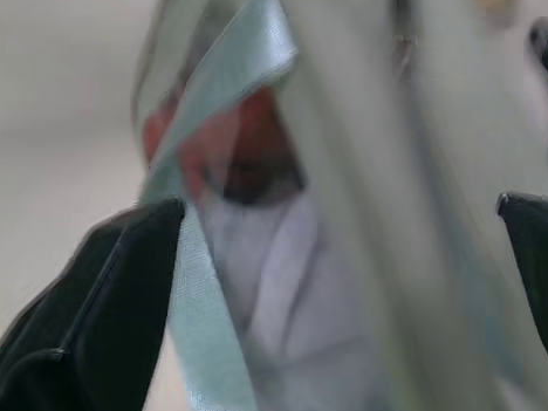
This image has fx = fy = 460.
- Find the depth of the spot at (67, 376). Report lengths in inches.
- 2.4 in.
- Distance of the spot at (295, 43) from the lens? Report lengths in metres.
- 0.099 m.
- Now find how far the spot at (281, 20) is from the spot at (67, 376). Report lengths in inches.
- 3.0 in.
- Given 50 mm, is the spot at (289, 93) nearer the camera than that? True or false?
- False.
